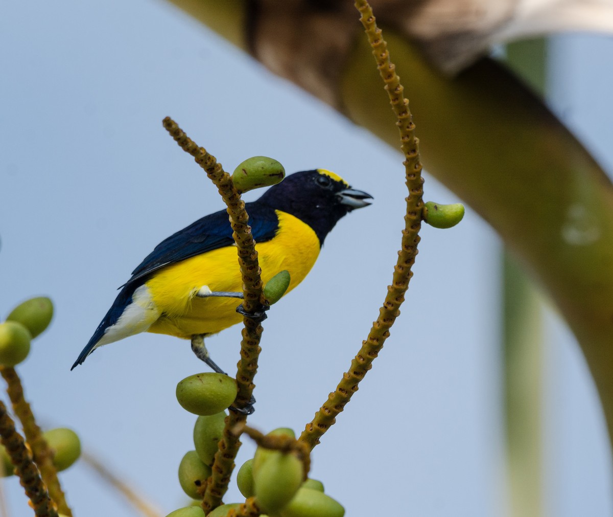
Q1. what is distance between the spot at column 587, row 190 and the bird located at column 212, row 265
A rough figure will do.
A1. about 11 cm

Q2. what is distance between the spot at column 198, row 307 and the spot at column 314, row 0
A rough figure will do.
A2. about 9 cm

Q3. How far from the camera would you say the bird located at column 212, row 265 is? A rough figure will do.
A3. about 34 cm

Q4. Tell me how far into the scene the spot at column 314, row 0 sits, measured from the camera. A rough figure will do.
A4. about 33 cm

